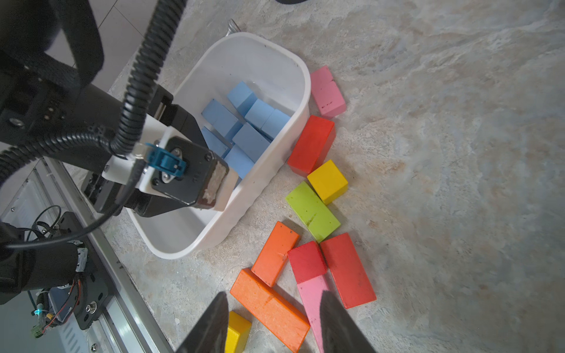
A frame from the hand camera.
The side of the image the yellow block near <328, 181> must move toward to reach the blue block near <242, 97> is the left.
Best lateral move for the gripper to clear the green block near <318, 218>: left.
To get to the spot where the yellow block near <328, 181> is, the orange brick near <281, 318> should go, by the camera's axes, 4.8 cm to the right, 12.9 cm up and 0.1 cm forward.
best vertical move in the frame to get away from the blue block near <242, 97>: down
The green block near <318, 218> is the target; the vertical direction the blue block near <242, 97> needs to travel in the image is down.
